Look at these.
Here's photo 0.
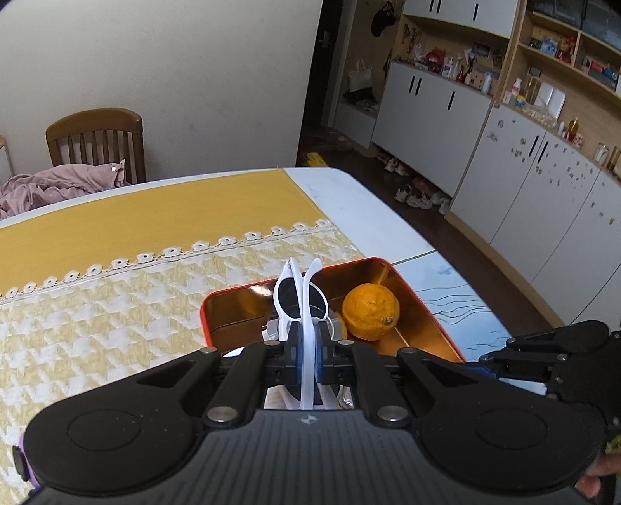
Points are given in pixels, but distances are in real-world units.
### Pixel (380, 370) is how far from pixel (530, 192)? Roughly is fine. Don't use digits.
Six feet

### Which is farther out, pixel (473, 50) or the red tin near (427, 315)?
Pixel (473, 50)

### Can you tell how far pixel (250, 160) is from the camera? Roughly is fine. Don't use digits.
Four feet

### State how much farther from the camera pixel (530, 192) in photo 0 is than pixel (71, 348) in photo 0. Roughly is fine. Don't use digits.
Four feet

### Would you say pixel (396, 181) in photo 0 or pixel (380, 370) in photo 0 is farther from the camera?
Pixel (396, 181) in photo 0

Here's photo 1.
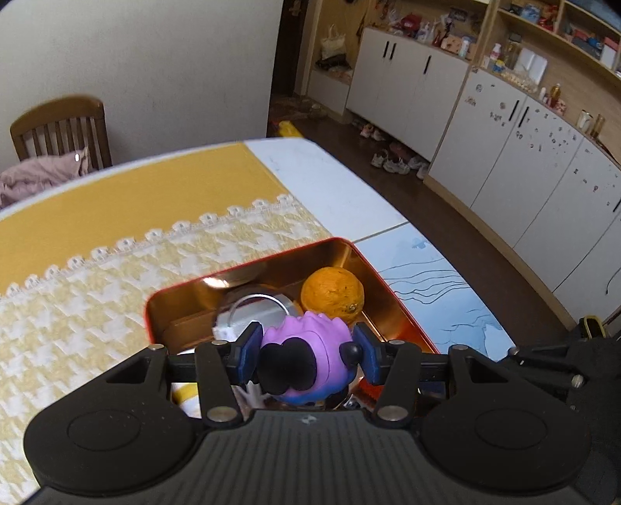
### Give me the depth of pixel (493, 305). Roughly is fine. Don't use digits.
Four feet

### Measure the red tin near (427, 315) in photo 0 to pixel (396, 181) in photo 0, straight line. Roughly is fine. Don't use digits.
Seven feet

